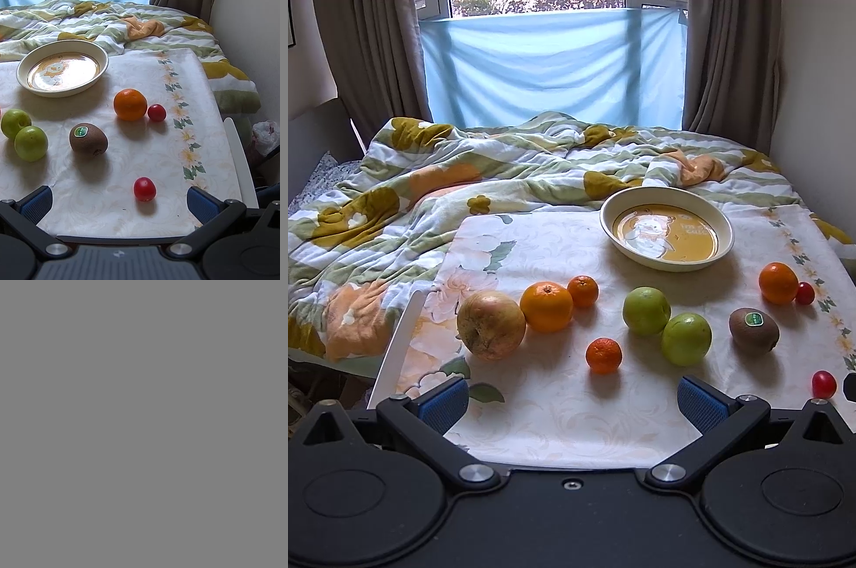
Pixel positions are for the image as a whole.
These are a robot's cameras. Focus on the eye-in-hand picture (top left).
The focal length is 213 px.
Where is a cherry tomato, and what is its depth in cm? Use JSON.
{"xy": [144, 188], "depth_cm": 27.0}
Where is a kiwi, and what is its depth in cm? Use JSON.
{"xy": [88, 141], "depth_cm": 29.0}
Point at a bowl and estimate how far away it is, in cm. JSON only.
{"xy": [22, 77], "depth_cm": 39.1}
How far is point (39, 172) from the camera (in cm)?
29.9
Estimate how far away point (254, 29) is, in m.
0.765
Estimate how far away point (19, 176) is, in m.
0.292
